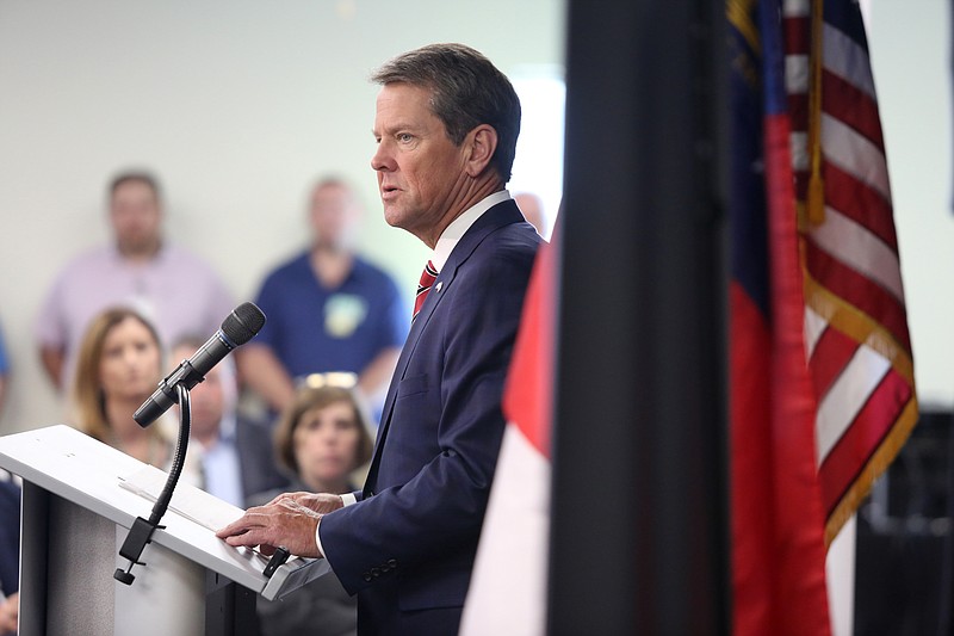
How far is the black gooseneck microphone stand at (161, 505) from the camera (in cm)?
452.4
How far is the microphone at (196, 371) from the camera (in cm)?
462.5
